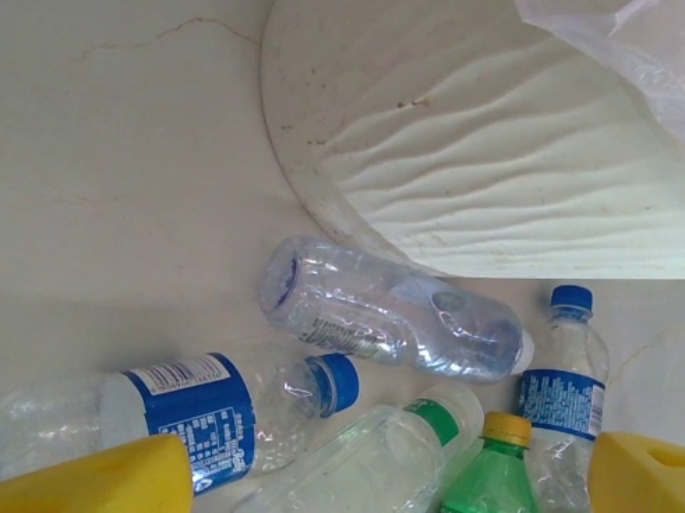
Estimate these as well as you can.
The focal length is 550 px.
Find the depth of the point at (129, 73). It's roughly 26.5 centimetres from the lens.
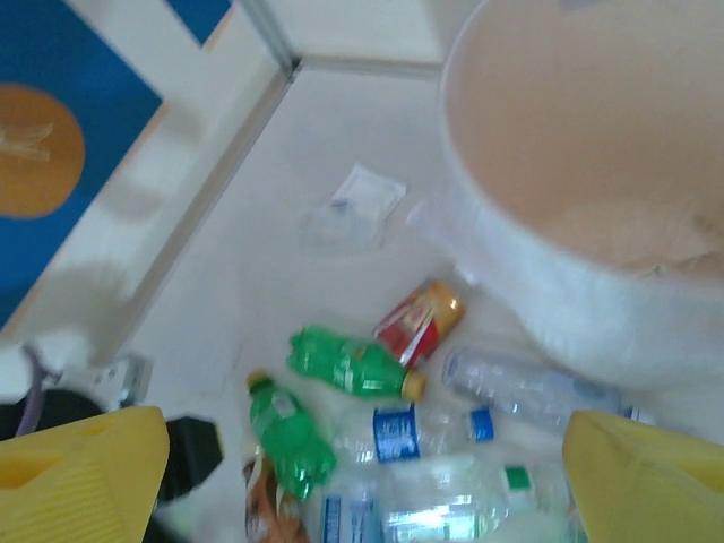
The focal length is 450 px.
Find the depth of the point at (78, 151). It's roughly 60.4 centimetres from the lens.
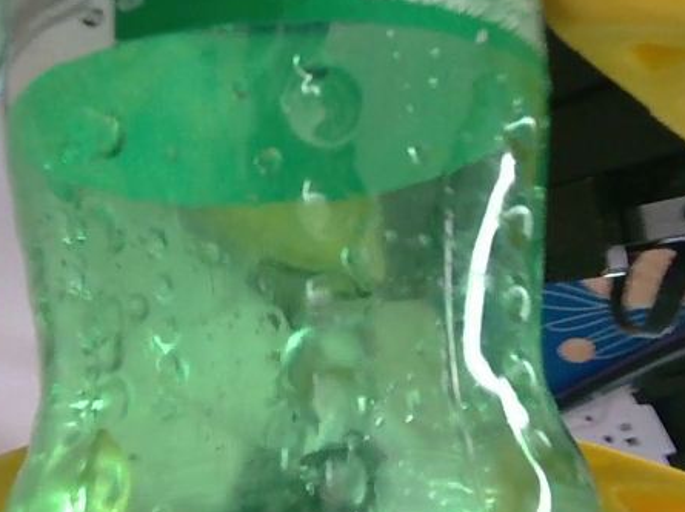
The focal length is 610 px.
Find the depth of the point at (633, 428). It's roughly 43.5 centimetres from the lens.
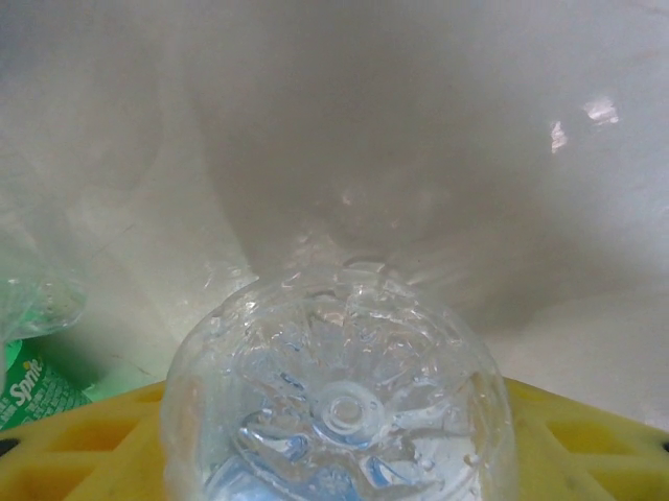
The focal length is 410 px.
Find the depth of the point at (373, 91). It's roughly 7.2 centimetres from the lens.
